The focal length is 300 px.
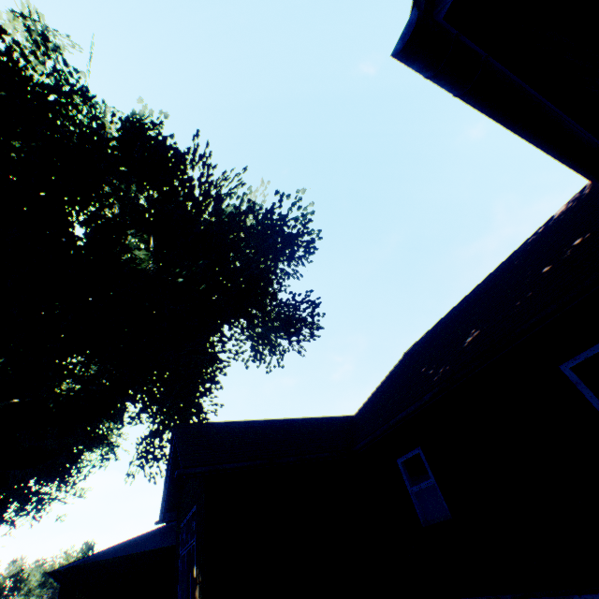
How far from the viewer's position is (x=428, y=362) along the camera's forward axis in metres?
9.92

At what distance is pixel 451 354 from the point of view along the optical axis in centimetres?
841

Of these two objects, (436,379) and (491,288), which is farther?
(491,288)

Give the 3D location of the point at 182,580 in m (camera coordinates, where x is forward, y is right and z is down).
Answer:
(9.39, -3.68, 8.82)

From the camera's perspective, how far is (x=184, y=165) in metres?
15.2

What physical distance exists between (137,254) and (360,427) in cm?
1560

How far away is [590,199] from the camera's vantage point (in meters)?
8.20

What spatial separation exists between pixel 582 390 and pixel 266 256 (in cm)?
1433

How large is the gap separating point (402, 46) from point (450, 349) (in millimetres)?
8427

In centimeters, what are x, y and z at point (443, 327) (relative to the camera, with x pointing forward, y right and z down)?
(1215, 583, 112)

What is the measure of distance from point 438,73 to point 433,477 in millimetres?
8446

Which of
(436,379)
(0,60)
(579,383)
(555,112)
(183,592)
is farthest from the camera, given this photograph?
(0,60)

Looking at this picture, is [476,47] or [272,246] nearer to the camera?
[476,47]

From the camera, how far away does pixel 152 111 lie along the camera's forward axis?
1712cm

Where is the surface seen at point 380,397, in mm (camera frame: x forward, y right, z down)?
(12312, 3328, 4021)

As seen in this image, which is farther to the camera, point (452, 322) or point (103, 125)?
point (103, 125)

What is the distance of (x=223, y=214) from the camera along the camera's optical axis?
63.0 feet

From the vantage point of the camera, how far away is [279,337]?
57.4 feet

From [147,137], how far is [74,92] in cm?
495

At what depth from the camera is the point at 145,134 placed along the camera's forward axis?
58.1 ft

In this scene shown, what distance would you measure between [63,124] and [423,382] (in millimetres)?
19780

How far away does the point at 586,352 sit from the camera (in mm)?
5207

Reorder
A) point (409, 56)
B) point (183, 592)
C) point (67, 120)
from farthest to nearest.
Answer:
point (67, 120)
point (183, 592)
point (409, 56)
